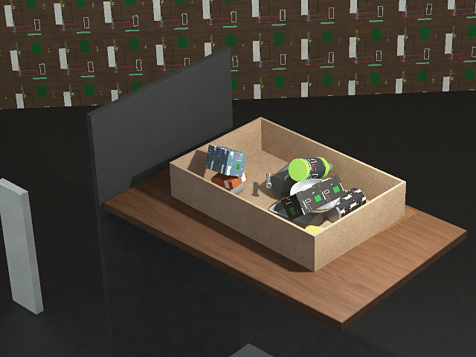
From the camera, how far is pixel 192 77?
4.08m

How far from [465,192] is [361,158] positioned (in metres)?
0.55

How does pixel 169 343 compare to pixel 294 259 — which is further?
pixel 169 343

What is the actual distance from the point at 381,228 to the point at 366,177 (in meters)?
0.19

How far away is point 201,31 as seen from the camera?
6.37 metres

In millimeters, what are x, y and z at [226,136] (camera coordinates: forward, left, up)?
(4039, 36, 133)

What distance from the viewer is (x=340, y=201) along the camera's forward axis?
12.405 ft

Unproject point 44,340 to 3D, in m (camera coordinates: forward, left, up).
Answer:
(4.895, 0.743, -0.620)

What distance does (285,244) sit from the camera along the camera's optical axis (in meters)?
3.64

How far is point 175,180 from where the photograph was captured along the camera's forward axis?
3.91 metres

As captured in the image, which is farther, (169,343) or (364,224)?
(169,343)

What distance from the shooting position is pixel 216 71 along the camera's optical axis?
163.69 inches

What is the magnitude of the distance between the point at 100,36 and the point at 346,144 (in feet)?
4.41

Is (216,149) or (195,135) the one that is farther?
(195,135)

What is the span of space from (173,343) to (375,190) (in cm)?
104.1

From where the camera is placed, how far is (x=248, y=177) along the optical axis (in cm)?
404.3

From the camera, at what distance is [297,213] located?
11.858 ft
